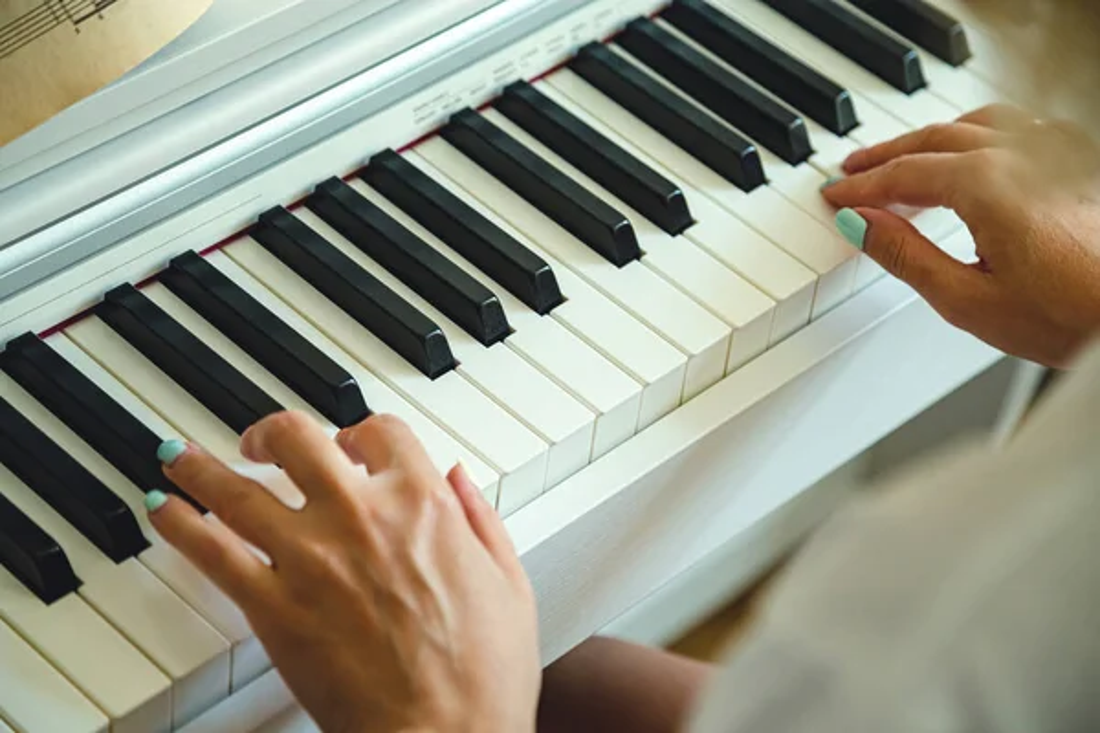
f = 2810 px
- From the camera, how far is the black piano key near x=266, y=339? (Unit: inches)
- About 39.5 inches from the camera.
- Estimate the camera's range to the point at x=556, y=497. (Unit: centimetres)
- It's 100.9 centimetres away.
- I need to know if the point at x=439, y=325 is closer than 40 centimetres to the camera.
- no
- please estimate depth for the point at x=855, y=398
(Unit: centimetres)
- Roughly 113.6 centimetres from the viewpoint.
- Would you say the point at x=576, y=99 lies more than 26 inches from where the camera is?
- yes
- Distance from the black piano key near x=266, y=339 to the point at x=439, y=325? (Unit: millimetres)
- It comes to 65 millimetres.
